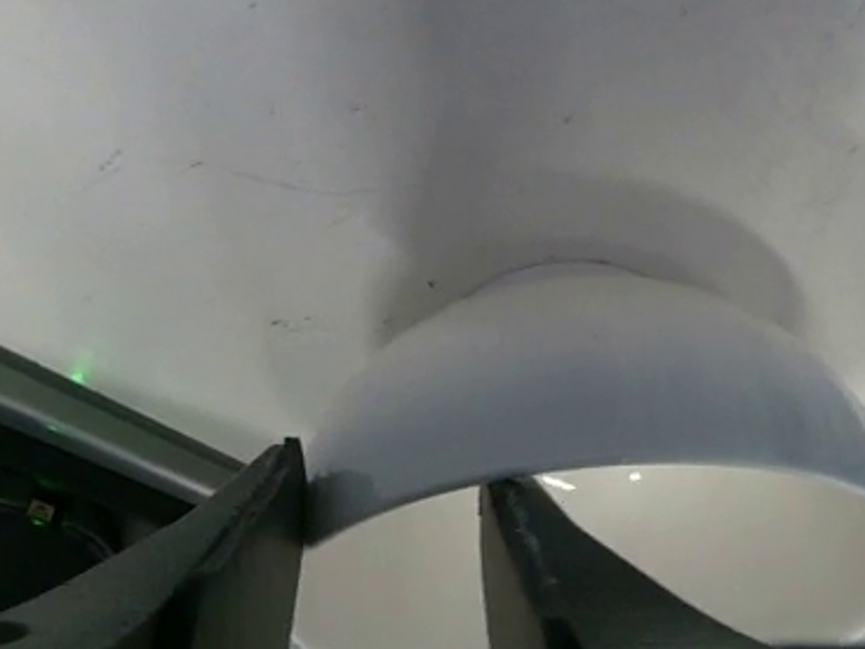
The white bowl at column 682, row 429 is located 4.7 cm from the end effector's fingertips.
